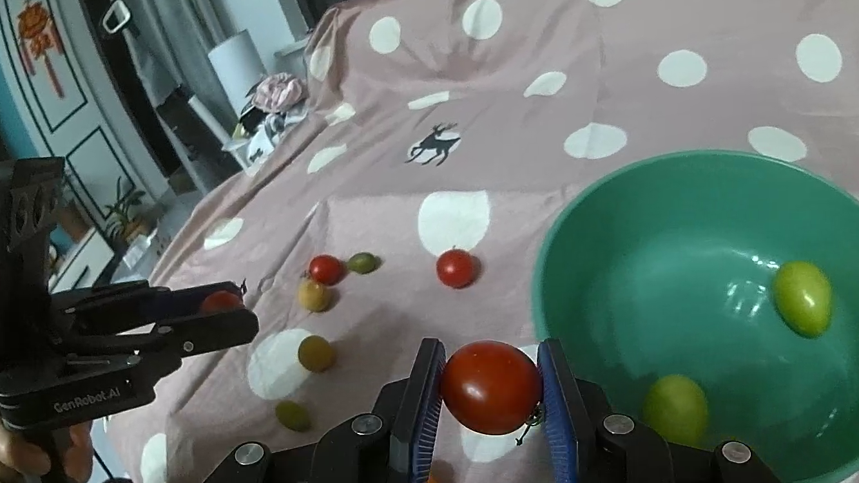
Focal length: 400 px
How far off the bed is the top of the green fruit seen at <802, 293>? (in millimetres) The top of the green fruit seen at <802, 293> is 38 millimeters above the bed.
